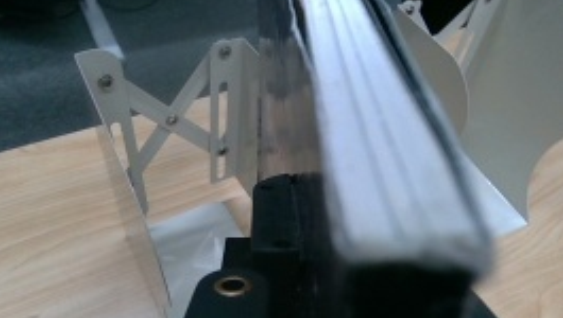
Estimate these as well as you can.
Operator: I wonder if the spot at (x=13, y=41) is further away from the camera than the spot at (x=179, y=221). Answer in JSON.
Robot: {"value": true}
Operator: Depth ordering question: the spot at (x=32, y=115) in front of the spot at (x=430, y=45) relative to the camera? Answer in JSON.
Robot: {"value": false}
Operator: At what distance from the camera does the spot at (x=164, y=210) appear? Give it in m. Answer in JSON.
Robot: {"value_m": 0.388}
